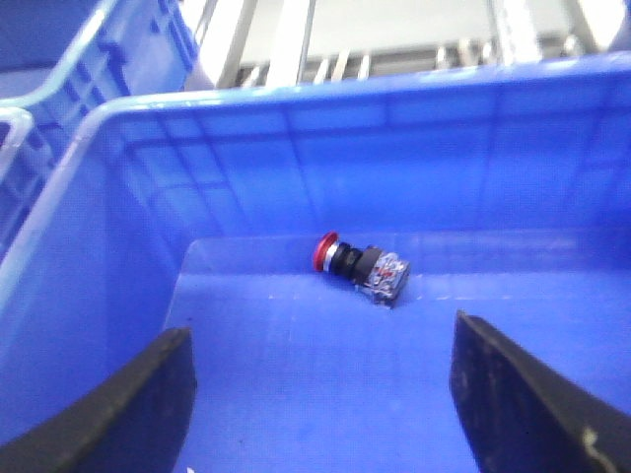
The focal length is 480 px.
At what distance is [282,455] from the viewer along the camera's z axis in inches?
13.56

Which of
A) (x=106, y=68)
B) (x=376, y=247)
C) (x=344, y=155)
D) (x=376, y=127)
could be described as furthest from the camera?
(x=106, y=68)

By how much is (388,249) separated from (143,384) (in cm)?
35.3

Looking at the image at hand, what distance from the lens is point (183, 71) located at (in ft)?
2.035

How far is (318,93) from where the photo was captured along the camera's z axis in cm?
32.2

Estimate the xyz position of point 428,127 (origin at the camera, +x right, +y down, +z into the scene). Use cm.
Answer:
(7.9, -6.7, 33.2)

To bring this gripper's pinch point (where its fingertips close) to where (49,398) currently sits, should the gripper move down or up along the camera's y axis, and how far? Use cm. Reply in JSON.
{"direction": "down", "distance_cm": 7.2}

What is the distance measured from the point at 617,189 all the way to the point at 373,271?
0.624ft

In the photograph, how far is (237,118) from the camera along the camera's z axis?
0.342 m

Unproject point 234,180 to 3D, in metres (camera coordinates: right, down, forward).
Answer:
(-0.064, -0.036, 0.397)

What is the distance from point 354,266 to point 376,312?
1.65 inches

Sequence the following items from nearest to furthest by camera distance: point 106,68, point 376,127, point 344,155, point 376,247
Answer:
point 376,127 → point 344,155 → point 376,247 → point 106,68

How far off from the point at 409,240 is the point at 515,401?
0.347m

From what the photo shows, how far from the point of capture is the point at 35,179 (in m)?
0.367

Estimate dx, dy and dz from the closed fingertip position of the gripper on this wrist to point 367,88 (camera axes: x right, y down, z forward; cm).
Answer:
(3.2, -12.1, 19.9)

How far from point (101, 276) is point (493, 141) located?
0.950 ft

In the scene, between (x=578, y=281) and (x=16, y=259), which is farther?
(x=578, y=281)

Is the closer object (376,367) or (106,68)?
(376,367)

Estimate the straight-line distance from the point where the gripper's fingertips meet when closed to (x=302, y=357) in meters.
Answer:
0.278

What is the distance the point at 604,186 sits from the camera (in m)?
0.362

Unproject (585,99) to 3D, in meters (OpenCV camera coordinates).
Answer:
(0.169, -0.078, 0.304)

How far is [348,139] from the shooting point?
0.347 m

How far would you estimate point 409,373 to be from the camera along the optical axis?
0.363 metres

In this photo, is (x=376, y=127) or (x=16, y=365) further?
(x=376, y=127)

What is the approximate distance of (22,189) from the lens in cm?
35.3

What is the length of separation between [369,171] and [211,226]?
16.3 cm

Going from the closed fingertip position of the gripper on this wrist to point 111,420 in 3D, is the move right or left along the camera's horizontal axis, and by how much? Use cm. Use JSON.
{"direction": "left", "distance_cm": 3.4}
